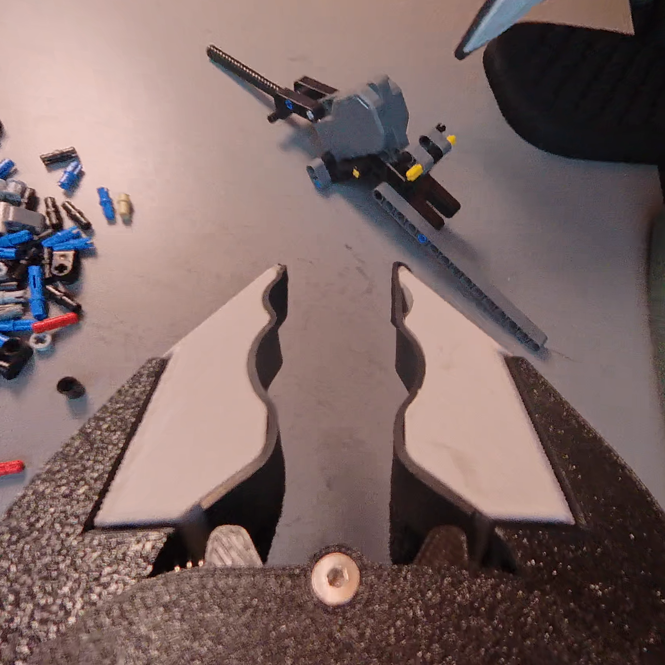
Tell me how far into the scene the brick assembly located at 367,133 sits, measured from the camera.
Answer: 20.0 centimetres
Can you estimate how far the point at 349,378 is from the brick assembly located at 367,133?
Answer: 12.0 centimetres
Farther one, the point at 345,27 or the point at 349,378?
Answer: the point at 345,27
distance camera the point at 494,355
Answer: 9.5 centimetres
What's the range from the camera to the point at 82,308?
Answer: 18.4 centimetres
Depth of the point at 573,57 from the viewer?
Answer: 28.7 centimetres
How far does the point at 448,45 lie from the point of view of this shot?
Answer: 30.3 centimetres
